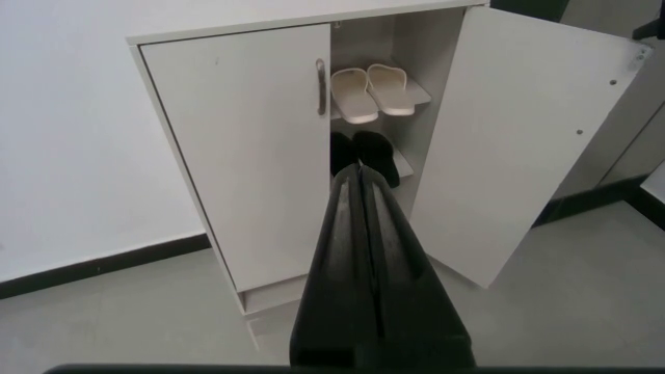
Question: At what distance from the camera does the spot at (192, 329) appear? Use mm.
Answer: Looks like 870 millimeters.

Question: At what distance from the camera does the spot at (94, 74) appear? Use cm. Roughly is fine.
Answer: Estimated at 62 centimeters.

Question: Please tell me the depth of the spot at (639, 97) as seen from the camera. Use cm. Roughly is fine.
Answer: Somewhere near 80 centimeters.

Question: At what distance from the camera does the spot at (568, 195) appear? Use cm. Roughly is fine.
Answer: It's 106 centimeters away.

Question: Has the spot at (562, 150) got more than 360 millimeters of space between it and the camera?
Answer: Yes

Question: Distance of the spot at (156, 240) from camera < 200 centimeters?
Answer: Yes

